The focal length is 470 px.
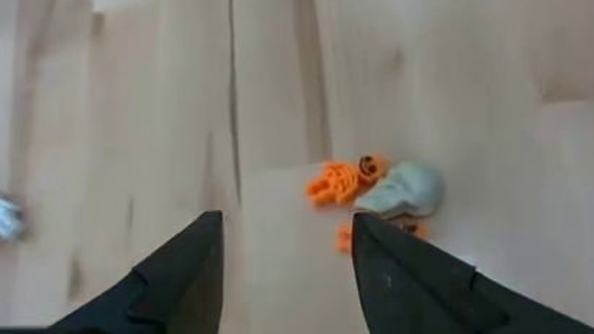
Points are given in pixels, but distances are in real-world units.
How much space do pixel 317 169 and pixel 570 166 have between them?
0.326 feet

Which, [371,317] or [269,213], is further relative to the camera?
[269,213]

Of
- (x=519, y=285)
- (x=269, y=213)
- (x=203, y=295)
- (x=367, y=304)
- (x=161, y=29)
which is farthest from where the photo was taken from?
(x=161, y=29)

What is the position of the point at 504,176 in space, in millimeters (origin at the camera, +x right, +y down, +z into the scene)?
(83, 4, 197)

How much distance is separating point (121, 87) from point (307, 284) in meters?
0.14

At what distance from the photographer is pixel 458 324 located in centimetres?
6.6

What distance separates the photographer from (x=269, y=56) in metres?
0.23

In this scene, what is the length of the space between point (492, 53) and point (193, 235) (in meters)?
0.17

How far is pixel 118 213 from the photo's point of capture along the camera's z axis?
22.1 centimetres

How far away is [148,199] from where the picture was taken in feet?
0.72

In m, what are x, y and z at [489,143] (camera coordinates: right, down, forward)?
(0.079, -0.010, 0.202)

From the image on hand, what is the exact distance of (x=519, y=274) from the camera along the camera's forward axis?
0.608ft

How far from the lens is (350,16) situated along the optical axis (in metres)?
0.23

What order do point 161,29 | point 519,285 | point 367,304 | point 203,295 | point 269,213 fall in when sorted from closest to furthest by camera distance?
point 203,295 < point 367,304 < point 519,285 < point 269,213 < point 161,29

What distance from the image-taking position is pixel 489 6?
220 mm

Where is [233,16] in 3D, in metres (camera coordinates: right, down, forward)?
(-0.034, -0.080, 0.244)

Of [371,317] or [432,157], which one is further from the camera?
[432,157]

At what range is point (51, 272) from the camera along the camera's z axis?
21.7 centimetres

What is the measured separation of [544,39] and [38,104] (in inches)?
10.15

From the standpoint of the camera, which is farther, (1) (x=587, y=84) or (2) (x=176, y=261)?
(1) (x=587, y=84)

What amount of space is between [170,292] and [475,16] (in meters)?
0.20

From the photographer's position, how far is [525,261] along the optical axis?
18.6 cm

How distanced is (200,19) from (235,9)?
0.065 ft
